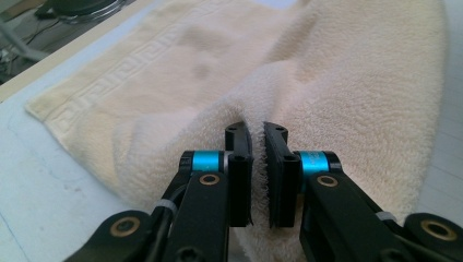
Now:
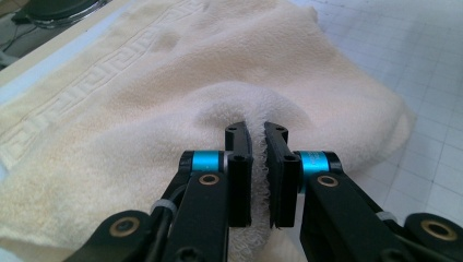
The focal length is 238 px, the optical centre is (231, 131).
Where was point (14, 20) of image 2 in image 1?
[37, 15]
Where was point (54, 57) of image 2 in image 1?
[90, 48]
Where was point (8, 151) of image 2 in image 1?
[57, 125]
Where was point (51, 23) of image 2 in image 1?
[75, 19]
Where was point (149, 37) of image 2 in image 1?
[175, 32]
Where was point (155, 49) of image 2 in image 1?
[181, 43]
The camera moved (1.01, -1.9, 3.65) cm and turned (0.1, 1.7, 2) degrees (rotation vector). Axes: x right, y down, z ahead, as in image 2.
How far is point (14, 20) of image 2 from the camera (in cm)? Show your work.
In image 1: (37, 15)
Lens distortion: small
Corrected for the turn = (37, 15) rotated by (-0.1, -1.7, -2) degrees = (21, 20)
Shift in x = 21 - 14 = 7 px, too small to triangulate
Estimated depth ≈ 173.2 cm
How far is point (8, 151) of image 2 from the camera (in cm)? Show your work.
In image 1: (57, 125)
Lens distortion: small
Corrected for the turn = (57, 125) rotated by (-0.1, -1.7, -2) degrees = (46, 132)
Shift in x = 46 - 8 = 38 px
Pixels from centre = 46 - 231 = -185 px
Depth = (focal length · move right - pixels from centre · move ahead) / shift = (238 · 1.01 - (-185) · 3.65) / 38 = (240.38 - (-675.25)) / 38 = 915.63 / 38 = 24.1 cm
